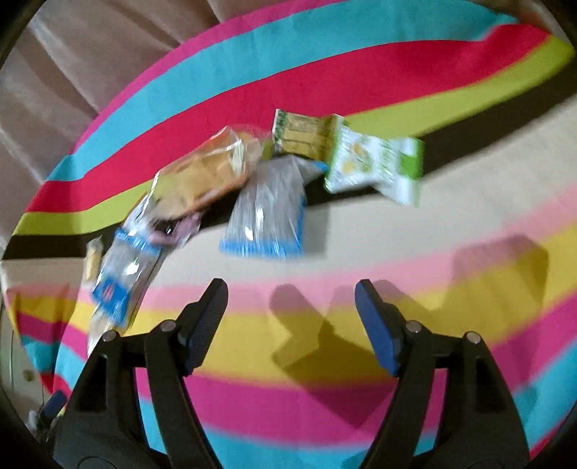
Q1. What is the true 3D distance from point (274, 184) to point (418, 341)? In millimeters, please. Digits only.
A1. 130

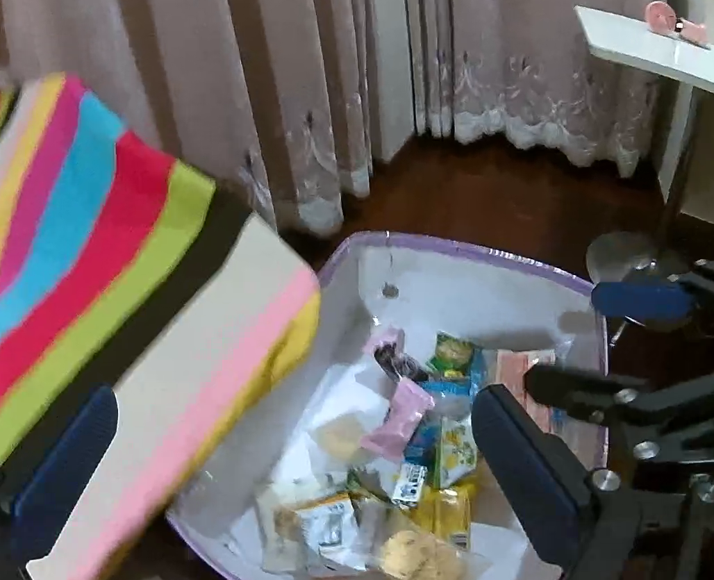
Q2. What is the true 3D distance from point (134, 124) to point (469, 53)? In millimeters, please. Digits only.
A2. 1235

